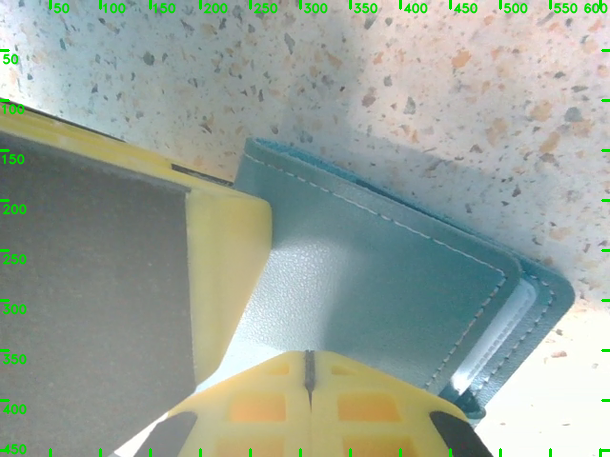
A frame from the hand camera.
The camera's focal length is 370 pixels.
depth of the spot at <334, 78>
Around 89 mm.
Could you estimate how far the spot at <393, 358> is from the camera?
Around 92 mm.
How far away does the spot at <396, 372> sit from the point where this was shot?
Around 93 mm.
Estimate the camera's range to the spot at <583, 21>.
Around 71 mm.
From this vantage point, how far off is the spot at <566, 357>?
Around 95 mm.
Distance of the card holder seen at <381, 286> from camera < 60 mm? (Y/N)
N.
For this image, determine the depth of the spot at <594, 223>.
Around 83 mm.
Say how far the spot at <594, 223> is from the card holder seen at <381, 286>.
Around 49 mm.
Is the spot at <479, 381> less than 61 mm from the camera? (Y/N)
N.
